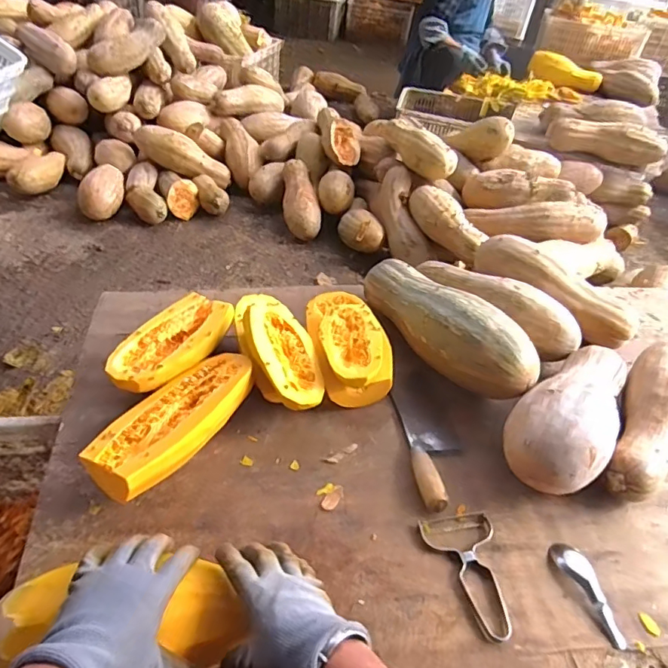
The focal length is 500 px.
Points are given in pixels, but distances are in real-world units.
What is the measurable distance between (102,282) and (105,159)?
2.563ft

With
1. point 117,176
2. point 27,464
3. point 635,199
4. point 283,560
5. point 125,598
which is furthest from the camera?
point 635,199

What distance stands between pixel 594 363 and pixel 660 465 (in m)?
0.171

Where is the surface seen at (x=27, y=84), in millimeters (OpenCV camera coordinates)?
(-1214, -990, 1997)

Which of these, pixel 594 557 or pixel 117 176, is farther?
pixel 117 176

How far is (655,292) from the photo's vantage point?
1155 mm

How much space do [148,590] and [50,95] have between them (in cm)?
221.5

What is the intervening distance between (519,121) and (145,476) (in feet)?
6.990

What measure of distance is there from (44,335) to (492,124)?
4.876 ft

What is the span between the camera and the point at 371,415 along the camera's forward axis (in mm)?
769

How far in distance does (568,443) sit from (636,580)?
0.184 metres

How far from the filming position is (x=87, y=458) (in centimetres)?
61.2

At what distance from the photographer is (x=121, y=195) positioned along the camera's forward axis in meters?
1.724

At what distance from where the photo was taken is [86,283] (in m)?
1.463

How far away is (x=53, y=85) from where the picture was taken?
2.064m

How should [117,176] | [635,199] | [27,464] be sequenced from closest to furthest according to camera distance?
[27,464]
[117,176]
[635,199]

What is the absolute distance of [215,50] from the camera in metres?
2.417

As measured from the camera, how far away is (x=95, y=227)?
1699 mm

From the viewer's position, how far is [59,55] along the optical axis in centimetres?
196.2

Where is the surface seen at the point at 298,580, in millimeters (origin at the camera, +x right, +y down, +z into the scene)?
(-33, 229, 470)

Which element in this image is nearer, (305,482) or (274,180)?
(305,482)

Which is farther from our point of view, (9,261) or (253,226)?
(253,226)

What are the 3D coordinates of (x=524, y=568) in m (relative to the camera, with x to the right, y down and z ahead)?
(0.229, 0.282, 0.605)
